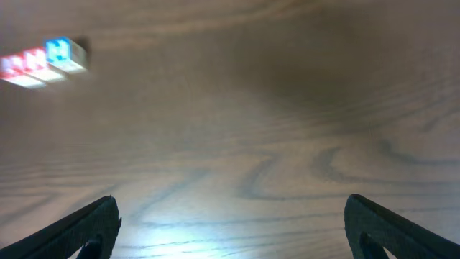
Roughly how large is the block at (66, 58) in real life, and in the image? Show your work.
Real span ≈ 4.5 cm
Opposite edges: (66, 37), (66, 72)
Span in pixels = 72 - 37 = 35 px
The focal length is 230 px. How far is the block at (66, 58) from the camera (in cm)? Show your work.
Distance = focal length * real span / span in pixels = 230 * 4.5 / 35 = 29.6 cm
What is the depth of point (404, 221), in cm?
6.9
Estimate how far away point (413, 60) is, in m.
0.284
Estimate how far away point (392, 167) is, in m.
0.268
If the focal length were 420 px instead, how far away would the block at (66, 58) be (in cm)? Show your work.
Distance = focal length * real span / span in pixels = 420 * 4.5 / 35 = 54.0 cm
